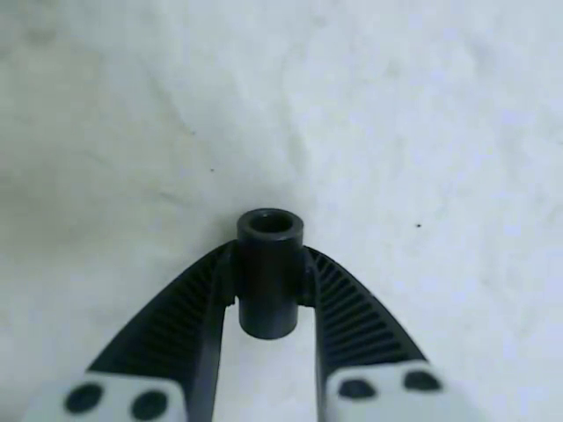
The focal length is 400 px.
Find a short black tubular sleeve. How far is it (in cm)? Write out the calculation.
Pixel: (270, 299)
Edge pixels: (261, 338), (276, 209)
Size in pixels = √((276 - 261)² + (338 - 209)²) = 130 px
True size ≈ 4.1 cm
Distance = focal length · true size / size in pixels = 400 · 4.1 / 130 = 12.6 cm
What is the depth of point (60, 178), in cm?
12.2
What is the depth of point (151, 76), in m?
0.114
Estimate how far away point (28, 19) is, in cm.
10.8
